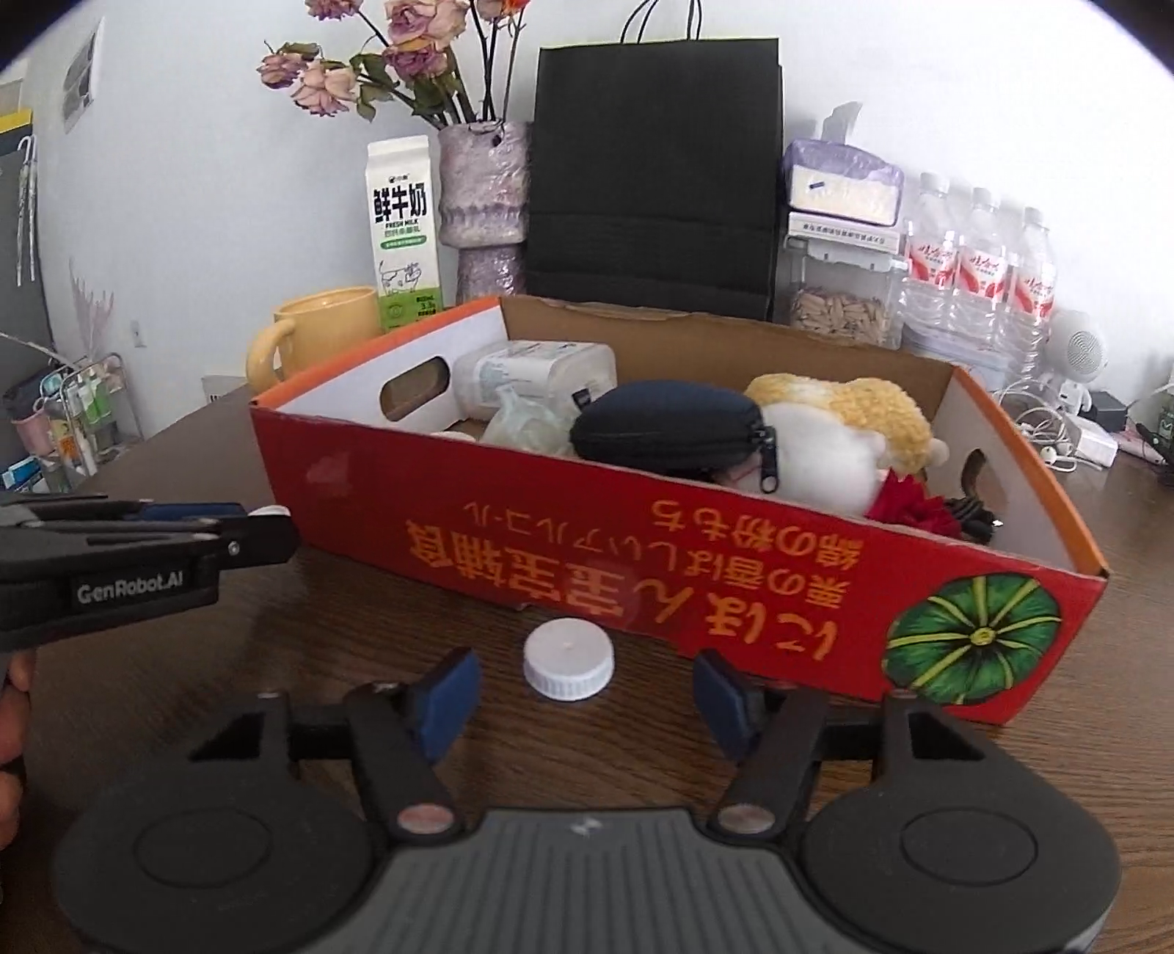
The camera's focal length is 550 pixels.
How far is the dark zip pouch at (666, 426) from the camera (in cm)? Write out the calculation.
Real size: about 7.0 cm
Edges: (582, 412), (775, 445)
Size in the image = sqrt((775 - 582)^2 + (445 - 412)^2) = 196 px
Distance = focal length * real size / size in the image = 550 * 7.0 / 196 = 19.6 cm
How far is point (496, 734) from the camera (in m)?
0.16
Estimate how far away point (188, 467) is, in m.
0.31
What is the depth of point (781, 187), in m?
0.40
